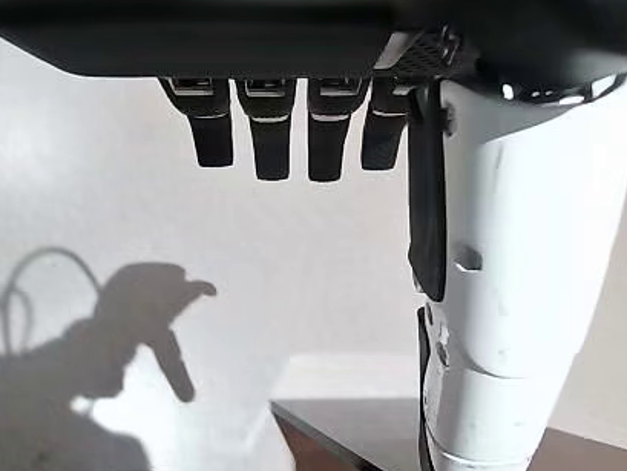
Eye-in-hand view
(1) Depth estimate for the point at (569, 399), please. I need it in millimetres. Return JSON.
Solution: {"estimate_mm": 807}
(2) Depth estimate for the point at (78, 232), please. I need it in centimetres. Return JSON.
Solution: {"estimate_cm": 60.6}
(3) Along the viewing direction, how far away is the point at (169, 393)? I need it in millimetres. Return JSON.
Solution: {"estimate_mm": 590}
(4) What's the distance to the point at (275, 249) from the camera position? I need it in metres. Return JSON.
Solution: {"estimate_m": 0.696}
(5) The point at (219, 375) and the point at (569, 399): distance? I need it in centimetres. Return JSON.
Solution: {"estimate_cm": 55.7}
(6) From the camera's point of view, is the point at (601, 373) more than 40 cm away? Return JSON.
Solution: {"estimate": true}
